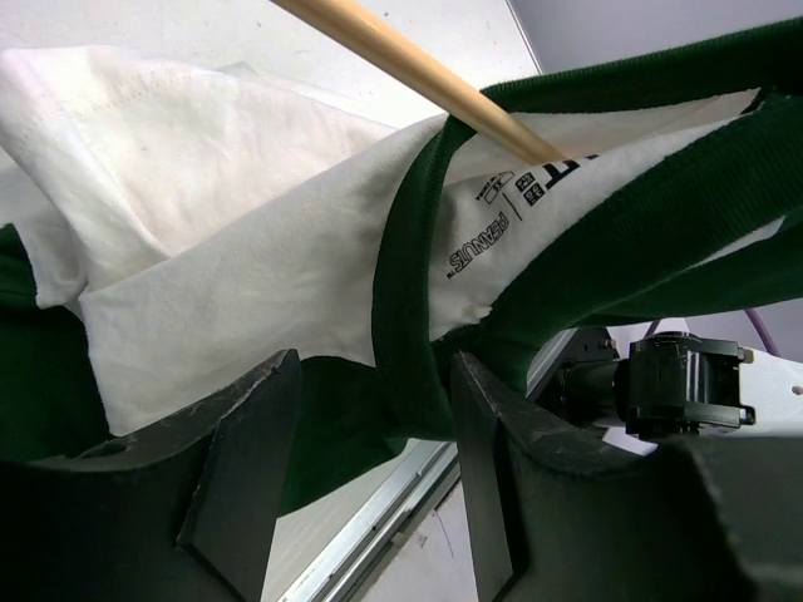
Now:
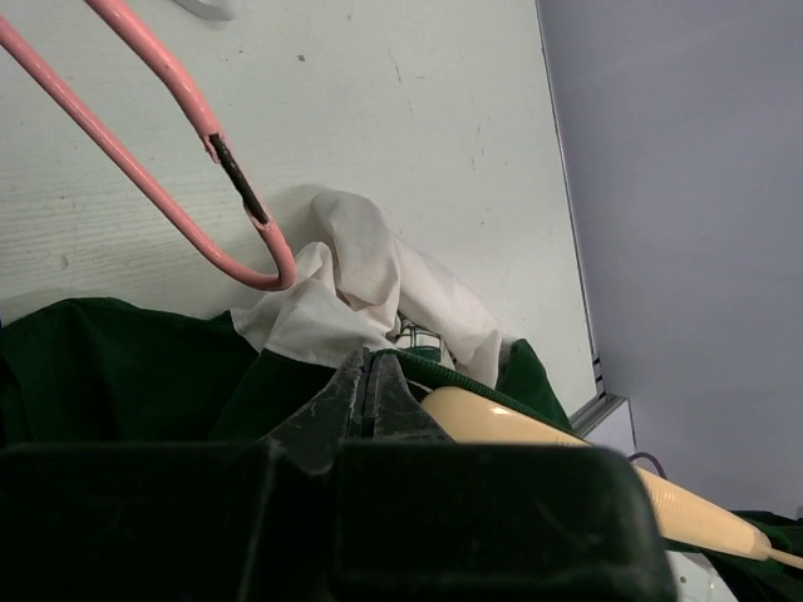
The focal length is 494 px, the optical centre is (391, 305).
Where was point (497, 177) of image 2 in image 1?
out of view
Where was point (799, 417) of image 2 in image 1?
out of view
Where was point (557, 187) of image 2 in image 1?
out of view
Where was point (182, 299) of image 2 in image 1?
out of view
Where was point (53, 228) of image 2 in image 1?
out of view
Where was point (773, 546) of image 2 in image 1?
out of view
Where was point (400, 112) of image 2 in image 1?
out of view
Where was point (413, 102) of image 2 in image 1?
out of view
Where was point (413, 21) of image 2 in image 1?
out of view
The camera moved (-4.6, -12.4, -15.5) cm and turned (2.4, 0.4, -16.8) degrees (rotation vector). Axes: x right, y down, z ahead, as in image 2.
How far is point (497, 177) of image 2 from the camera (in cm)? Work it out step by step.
Same point in image 1: out of view, so can't triangulate
Depth by eye ≈ 59.8 cm
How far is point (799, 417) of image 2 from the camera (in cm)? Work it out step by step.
Same point in image 1: out of view, so can't triangulate
Depth by eye ≈ 63.6 cm
